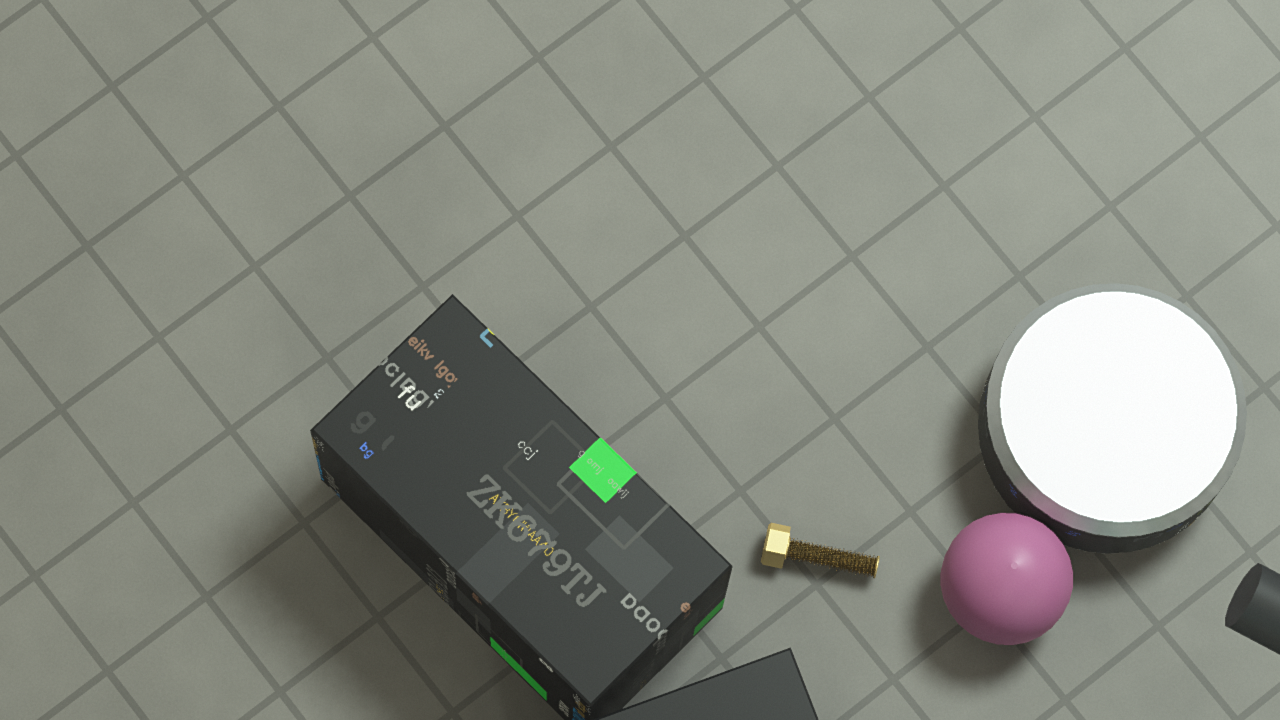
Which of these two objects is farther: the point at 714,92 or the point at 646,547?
the point at 714,92

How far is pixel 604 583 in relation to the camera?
1260 mm

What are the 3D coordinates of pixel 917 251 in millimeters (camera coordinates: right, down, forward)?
(93, -36, 1365)

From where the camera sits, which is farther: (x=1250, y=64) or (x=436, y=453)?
(x=1250, y=64)

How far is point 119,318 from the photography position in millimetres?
1352

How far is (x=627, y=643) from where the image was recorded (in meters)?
1.256

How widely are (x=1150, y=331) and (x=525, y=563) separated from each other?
0.734ft

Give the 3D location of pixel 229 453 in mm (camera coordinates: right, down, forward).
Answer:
(-136, 31, 1341)

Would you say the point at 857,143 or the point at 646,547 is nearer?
the point at 646,547

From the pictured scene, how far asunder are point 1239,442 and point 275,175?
1.093 ft

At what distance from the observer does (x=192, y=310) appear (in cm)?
135.3

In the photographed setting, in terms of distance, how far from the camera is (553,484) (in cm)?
126.8

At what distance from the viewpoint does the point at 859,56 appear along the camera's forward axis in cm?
138.1

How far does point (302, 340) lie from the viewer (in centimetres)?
135.1

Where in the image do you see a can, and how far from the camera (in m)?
(1112, 417), 1.316 m

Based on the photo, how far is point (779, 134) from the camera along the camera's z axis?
4.507ft

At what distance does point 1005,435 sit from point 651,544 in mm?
129

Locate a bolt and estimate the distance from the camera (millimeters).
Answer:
(788, 547), 1328 millimeters

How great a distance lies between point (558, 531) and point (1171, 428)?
0.678 ft
